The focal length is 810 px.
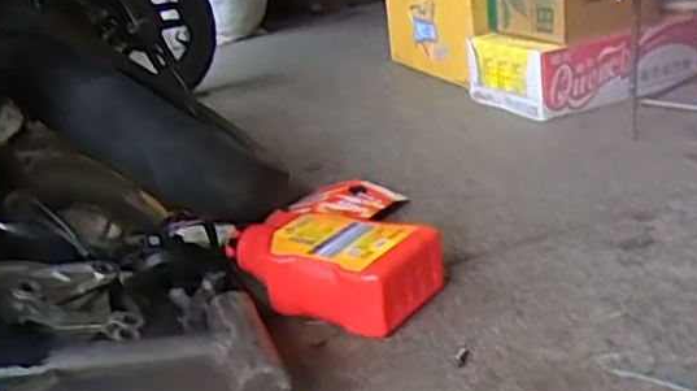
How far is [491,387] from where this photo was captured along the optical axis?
64.6 centimetres

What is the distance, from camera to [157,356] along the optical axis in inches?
26.26

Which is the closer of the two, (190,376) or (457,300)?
(190,376)

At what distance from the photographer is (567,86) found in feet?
4.45

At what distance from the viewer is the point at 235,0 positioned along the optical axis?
2.71 metres

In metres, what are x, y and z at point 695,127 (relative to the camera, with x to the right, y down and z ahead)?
(0.522, -0.102, 1.216)

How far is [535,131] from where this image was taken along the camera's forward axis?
1336 millimetres

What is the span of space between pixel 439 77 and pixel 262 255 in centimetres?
105.2

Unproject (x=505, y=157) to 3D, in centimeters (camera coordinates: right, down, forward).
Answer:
(23.5, -5.6, 121.2)

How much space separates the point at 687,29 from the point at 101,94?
1131 millimetres

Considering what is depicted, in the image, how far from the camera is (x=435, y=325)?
0.74 meters

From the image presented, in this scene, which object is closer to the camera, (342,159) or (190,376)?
(190,376)

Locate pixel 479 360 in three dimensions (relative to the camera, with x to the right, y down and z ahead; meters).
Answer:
(0.111, 0.139, 0.682)

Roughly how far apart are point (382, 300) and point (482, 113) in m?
0.83

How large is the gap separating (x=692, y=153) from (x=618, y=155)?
0.321 ft

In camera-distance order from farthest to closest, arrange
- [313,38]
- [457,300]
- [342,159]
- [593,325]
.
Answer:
[313,38], [342,159], [457,300], [593,325]

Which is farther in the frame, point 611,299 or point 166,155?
point 166,155

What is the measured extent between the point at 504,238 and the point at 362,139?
46.7cm

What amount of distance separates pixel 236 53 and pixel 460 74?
111.3cm

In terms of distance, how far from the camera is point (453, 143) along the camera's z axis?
130.6 cm

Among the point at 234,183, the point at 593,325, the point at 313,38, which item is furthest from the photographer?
the point at 313,38

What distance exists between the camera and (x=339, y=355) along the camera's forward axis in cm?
72.4

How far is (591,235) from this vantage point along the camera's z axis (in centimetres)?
90.5
